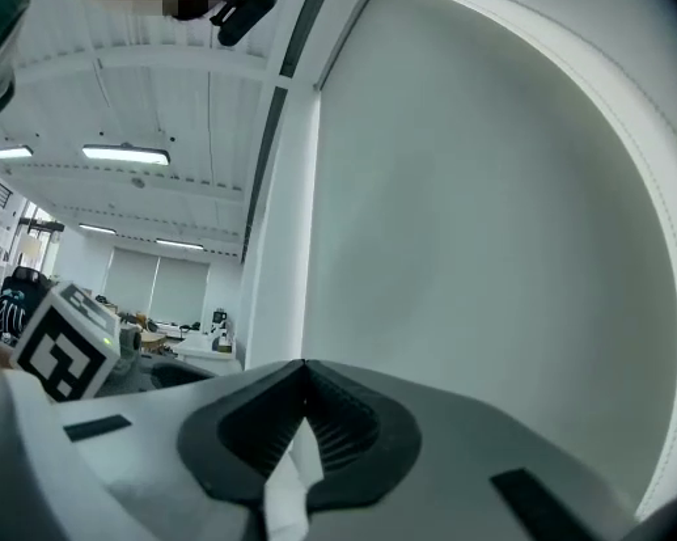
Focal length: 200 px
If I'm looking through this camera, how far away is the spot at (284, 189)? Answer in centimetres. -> 73 cm.
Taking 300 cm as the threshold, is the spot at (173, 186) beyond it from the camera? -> No.
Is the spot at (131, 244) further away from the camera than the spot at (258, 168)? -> Yes.
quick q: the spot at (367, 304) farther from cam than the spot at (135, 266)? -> No.
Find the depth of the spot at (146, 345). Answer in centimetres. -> 204 cm.
